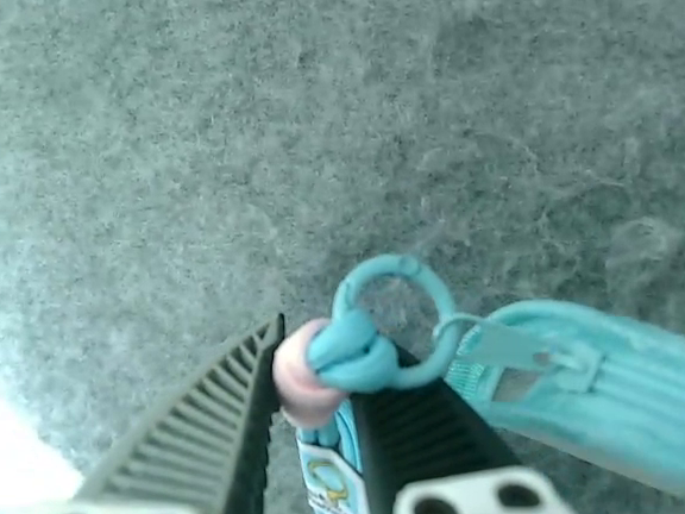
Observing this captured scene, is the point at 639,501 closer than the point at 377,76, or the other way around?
the point at 639,501

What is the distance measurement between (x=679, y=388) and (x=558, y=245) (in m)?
0.10

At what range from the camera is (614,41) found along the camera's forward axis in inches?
7.99

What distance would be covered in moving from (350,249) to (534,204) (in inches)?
2.72

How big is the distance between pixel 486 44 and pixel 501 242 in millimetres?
78

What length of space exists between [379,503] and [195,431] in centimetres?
3.2

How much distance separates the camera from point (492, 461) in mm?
80

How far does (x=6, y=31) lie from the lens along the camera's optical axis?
0.728 ft

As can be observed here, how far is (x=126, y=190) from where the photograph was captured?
0.677ft

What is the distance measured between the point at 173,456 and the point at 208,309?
0.12 meters

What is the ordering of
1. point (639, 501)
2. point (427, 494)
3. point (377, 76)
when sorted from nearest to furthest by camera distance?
point (427, 494)
point (639, 501)
point (377, 76)

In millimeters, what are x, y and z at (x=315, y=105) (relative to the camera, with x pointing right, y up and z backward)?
(-10, 58, -208)

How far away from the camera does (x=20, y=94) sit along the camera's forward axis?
216 mm

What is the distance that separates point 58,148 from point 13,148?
0.059 feet

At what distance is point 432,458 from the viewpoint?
0.08 metres

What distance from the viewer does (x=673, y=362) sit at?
0.336 feet

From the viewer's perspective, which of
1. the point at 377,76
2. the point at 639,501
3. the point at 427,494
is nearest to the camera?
the point at 427,494

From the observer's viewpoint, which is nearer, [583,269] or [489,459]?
[489,459]

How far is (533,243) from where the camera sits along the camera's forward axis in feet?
0.63

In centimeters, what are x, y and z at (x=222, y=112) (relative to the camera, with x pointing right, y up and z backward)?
(-4.6, 5.6, -21.0)

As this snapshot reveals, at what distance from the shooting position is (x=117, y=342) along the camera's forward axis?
19.7 centimetres

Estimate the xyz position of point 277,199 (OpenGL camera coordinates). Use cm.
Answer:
(-2.4, 2.2, -20.2)
